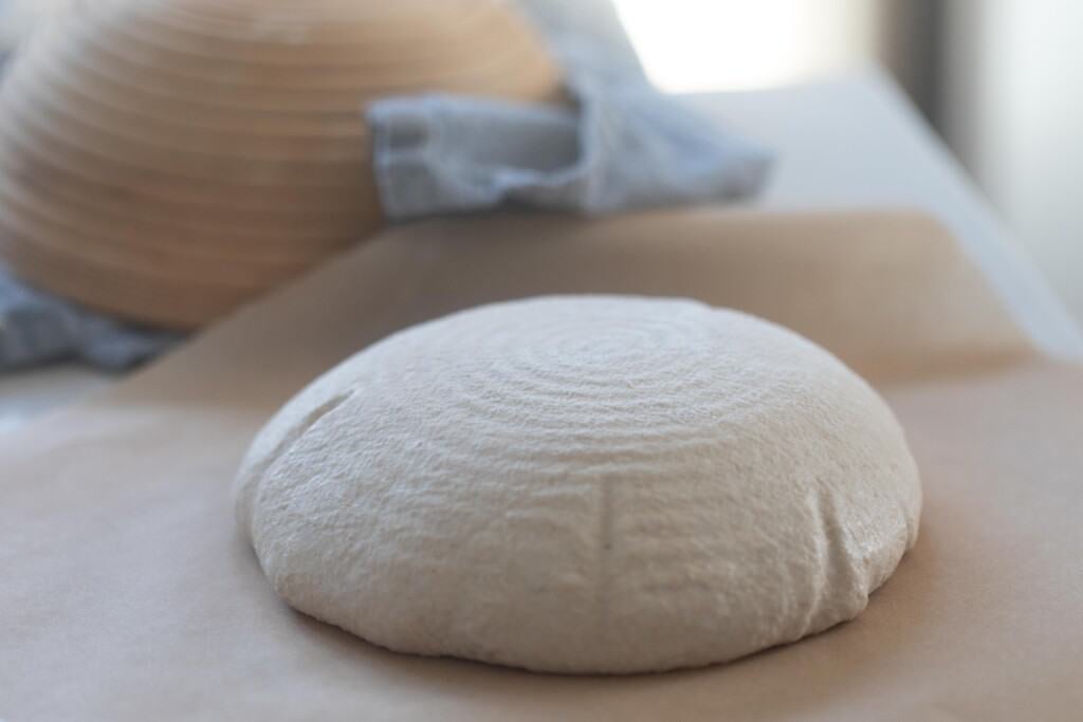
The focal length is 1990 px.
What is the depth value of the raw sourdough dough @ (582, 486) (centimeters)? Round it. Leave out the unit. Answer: 62
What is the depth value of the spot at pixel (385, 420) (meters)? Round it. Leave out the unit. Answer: 0.66
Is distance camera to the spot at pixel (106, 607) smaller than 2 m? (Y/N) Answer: Y.
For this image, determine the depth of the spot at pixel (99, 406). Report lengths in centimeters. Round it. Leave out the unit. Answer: 81
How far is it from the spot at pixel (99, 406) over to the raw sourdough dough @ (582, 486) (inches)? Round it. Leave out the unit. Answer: 11
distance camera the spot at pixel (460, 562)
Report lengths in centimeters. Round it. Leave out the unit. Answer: 61
